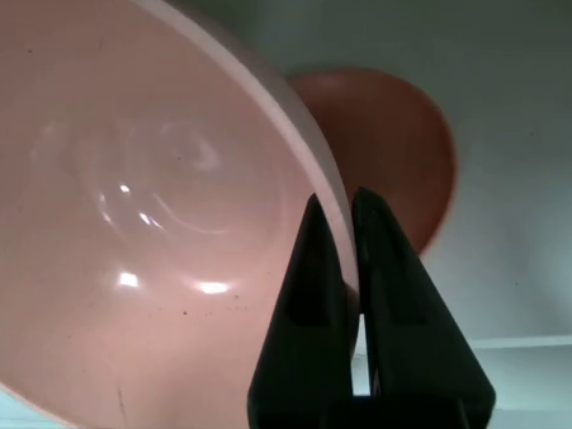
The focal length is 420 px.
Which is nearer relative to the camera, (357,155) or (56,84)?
(56,84)

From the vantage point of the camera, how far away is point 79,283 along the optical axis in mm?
167

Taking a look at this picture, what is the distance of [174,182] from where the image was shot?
161 millimetres

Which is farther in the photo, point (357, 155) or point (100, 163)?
point (357, 155)

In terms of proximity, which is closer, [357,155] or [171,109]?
[171,109]

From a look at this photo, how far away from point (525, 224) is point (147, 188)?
6.09 inches

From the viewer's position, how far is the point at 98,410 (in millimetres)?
152

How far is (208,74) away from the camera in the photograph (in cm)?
12.8

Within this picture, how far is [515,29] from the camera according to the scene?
0.698ft

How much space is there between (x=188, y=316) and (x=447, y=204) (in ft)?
0.395

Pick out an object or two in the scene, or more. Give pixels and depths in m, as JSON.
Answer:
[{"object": "pink bowl", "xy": [104, 224], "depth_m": 0.168}]

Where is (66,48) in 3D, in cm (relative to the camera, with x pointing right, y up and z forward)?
(-6.8, 5.2, 13.3)

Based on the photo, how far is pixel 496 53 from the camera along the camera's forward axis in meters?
0.211

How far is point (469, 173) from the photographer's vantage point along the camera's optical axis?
187 mm

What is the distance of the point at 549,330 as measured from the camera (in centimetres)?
14.6

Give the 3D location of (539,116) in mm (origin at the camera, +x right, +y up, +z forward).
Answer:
(119, 46, 184)

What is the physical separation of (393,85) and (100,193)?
0.149 meters

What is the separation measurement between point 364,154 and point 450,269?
7.6cm
